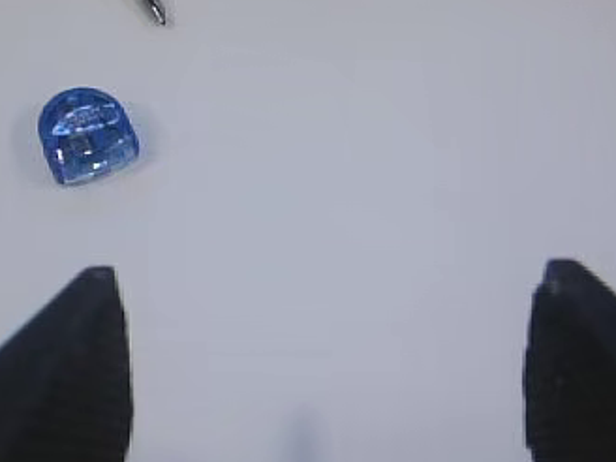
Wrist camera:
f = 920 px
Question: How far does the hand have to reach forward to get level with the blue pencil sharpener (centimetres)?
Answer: 24.2

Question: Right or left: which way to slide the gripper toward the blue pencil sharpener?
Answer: left

